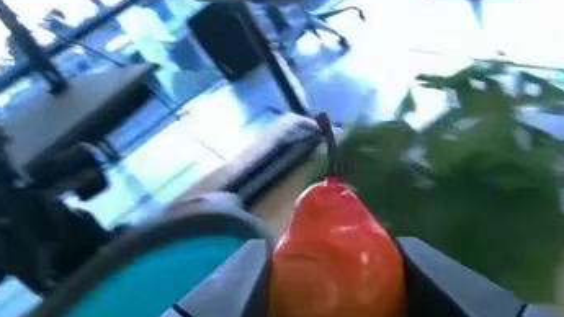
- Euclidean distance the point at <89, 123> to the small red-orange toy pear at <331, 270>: 1057 mm.
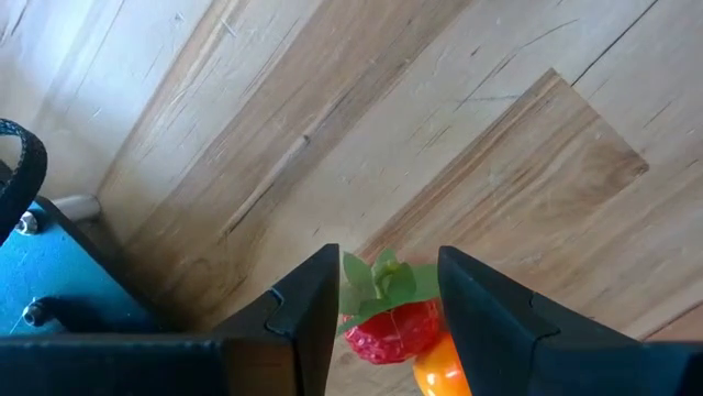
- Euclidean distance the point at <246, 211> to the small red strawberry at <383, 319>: 68 mm.
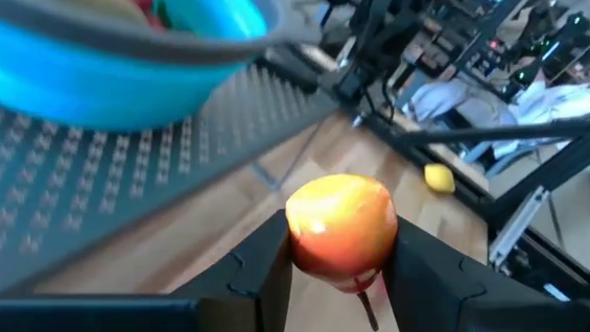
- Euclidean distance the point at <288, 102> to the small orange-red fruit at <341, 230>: 238 mm.
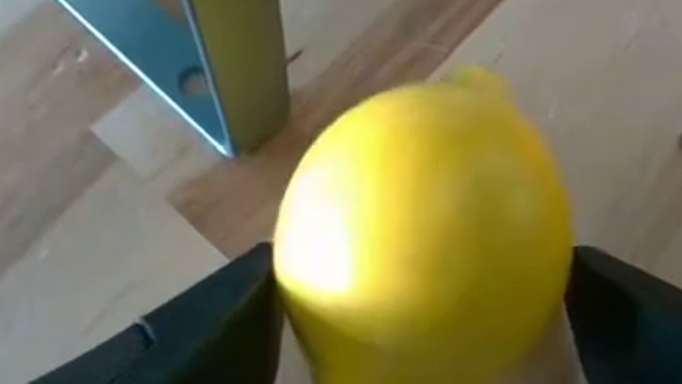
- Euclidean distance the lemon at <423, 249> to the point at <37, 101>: 92 mm.
